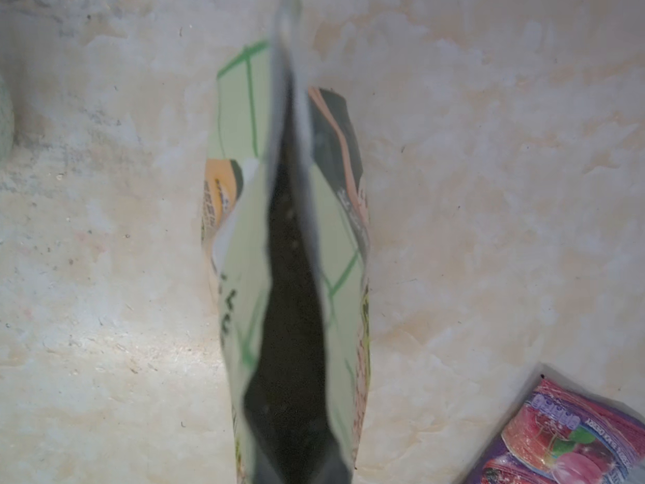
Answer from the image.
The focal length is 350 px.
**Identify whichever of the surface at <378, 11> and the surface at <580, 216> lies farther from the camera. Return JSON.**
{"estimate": "surface at <580, 216>"}

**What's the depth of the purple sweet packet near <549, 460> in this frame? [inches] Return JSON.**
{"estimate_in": 11.3}

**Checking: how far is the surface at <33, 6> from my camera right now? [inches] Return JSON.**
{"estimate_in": 8.4}

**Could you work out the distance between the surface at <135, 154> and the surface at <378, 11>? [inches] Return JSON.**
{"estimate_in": 7.0}

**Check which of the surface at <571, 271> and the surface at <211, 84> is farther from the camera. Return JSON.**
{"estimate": "surface at <571, 271>"}

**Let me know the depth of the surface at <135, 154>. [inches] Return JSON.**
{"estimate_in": 9.2}

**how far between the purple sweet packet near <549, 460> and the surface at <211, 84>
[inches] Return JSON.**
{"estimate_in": 14.7}

